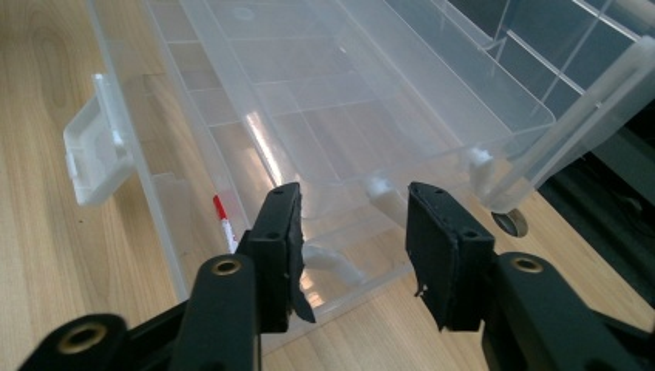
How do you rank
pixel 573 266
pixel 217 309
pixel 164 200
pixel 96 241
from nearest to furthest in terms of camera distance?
1. pixel 217 309
2. pixel 164 200
3. pixel 96 241
4. pixel 573 266

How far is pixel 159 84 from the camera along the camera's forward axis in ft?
1.157

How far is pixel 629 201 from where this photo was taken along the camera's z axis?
1.667 meters

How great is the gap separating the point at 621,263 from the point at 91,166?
1881 mm

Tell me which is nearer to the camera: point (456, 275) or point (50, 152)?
point (456, 275)

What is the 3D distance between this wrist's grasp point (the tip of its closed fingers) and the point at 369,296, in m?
0.192

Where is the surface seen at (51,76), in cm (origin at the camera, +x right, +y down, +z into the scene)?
(-26.3, -10.4, 31.9)

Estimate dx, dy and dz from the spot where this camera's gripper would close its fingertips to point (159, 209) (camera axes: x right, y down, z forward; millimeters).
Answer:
(-93, 6, 56)

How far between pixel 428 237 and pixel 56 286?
0.821 feet

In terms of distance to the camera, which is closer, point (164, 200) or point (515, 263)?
point (515, 263)

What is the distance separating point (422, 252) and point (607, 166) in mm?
1730

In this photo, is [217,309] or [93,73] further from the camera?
[93,73]

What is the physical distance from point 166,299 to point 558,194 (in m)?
1.806

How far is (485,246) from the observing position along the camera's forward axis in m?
0.072

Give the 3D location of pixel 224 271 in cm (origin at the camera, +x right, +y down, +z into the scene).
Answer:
(-2.1, 1.7, 6.8)

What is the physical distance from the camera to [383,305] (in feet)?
0.916

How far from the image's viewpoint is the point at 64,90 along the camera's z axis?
12.33 inches

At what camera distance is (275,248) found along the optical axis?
0.074m

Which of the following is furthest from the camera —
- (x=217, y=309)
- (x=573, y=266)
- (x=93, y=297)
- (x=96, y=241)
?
(x=573, y=266)

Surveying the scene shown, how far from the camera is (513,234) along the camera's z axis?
377 mm

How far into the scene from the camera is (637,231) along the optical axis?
157.1cm

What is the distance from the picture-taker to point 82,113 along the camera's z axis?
0.732 ft

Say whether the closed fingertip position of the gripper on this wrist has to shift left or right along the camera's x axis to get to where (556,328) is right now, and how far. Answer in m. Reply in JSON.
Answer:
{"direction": "right", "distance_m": 0.027}

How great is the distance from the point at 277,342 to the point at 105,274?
5.08 inches

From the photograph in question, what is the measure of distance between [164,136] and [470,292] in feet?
1.023

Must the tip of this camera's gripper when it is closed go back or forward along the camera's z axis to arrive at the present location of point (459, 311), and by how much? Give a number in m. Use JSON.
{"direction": "back", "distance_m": 0.036}

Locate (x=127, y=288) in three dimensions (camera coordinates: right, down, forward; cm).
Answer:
(-13.8, 7.1, 23.1)
